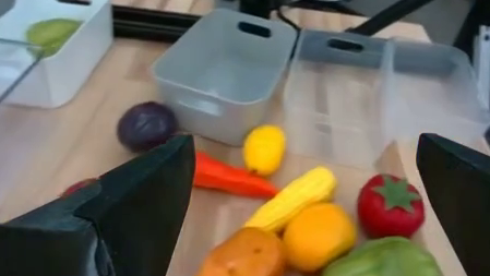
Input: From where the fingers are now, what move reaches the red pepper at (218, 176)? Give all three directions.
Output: Left: 2.8 inches, down: 6.3 inches, forward: 9.0 inches
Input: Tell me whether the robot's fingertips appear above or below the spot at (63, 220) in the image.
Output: Above
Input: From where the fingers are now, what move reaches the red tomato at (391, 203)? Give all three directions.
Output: Right: 4.0 inches, down: 6.3 inches, forward: 7.2 inches
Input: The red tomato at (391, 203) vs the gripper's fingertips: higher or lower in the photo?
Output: Lower
